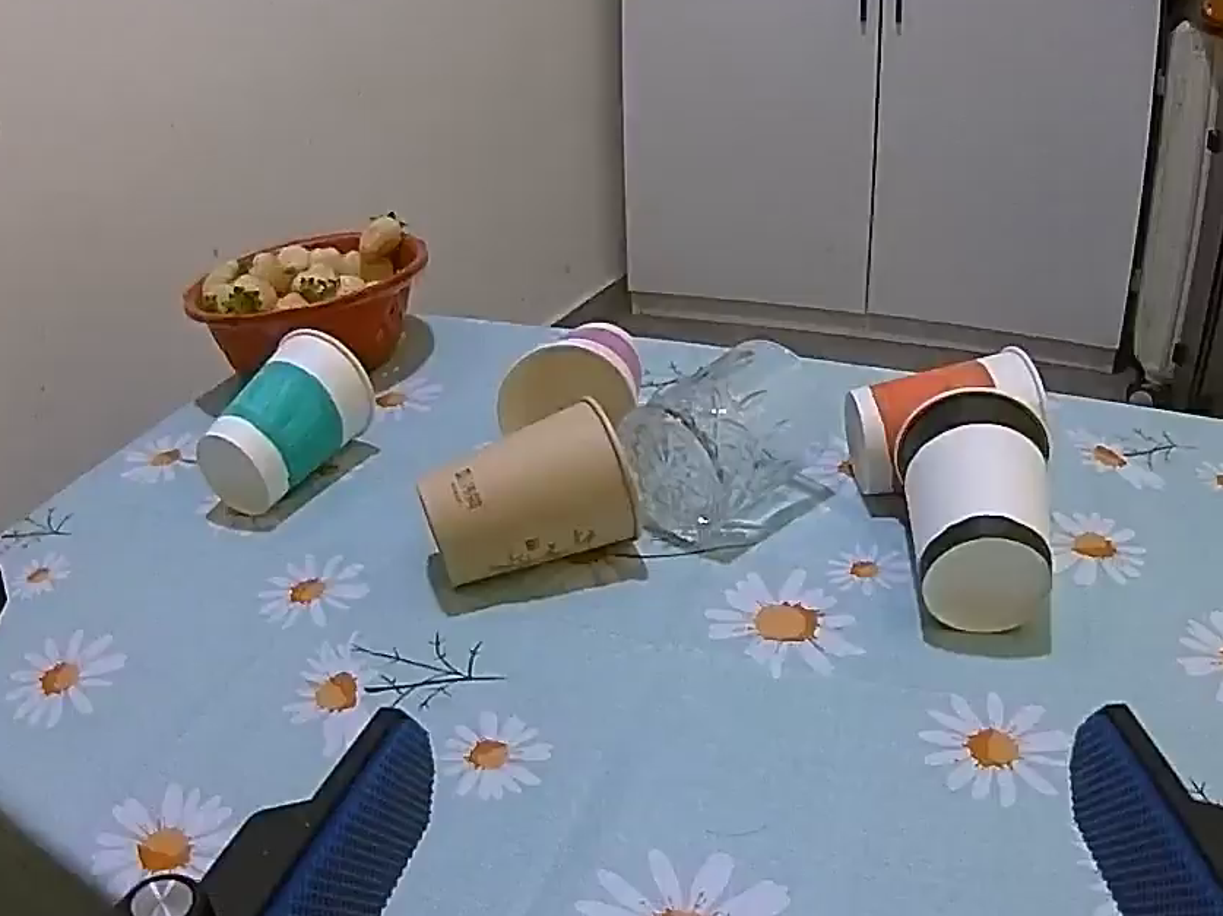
Question: width of the tan paper cup at 548,493, in meters? Number only.
Answer: 0.058

Question: The length of the tan paper cup at 548,493 is what, in meters? Number only.
Answer: 0.088

Question: Any idea how wide the black-banded white cup at 970,459 is, in meters? Number only.
Answer: 0.059

Question: Figure out whether the black-banded white cup at 970,459 or the teal-banded cup at 304,401 is nearer the camera.
Answer: black-banded white cup

Question: Tell me the distance from the camera to the tan paper cup at 548,493. Give it in meters. Number only.
Answer: 0.375

